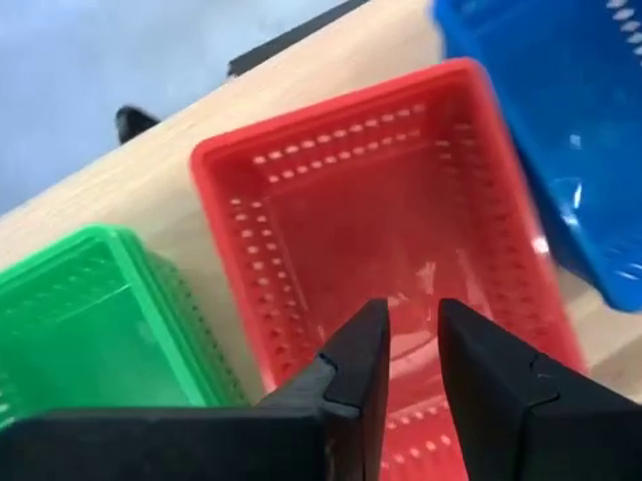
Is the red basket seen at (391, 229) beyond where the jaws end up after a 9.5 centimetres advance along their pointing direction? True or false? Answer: true
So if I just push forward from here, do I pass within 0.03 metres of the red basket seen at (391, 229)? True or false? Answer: true
